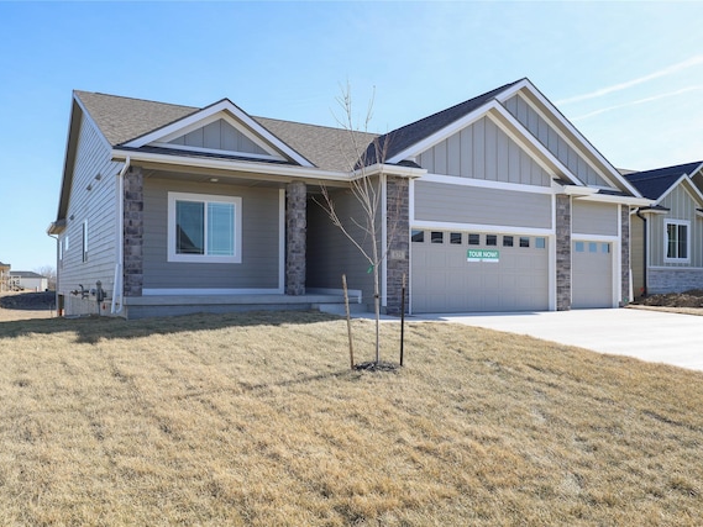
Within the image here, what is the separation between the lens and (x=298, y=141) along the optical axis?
1636 cm

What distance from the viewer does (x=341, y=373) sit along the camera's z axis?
716 centimetres

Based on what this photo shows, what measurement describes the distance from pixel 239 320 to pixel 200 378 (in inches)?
161

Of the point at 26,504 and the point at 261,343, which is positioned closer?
the point at 26,504

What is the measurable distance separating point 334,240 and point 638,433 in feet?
37.0

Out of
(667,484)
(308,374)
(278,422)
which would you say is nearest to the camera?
(667,484)

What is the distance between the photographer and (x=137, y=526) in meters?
3.59

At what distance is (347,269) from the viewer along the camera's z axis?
15.2 meters

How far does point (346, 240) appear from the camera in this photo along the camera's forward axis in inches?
603

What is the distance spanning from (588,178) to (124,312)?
14.2m

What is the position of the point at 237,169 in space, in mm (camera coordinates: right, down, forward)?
(-2529, -2088, 12926)

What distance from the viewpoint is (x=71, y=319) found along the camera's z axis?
1242cm

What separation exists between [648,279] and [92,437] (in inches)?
850

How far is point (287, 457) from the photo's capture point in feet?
15.3

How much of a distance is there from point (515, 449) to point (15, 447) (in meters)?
4.16

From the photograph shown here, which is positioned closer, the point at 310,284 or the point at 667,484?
the point at 667,484

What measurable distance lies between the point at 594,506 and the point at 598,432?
150cm

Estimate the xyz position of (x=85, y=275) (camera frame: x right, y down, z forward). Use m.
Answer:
(-8.03, 0.37, 17.53)

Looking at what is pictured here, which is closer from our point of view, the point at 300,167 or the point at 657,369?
the point at 657,369

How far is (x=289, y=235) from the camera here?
1400cm

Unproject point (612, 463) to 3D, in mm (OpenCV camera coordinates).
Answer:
(2156, 1656, 4833)

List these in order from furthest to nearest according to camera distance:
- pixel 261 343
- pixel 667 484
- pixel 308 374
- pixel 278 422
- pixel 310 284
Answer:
pixel 310 284
pixel 261 343
pixel 308 374
pixel 278 422
pixel 667 484

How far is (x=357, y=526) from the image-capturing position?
3711 mm
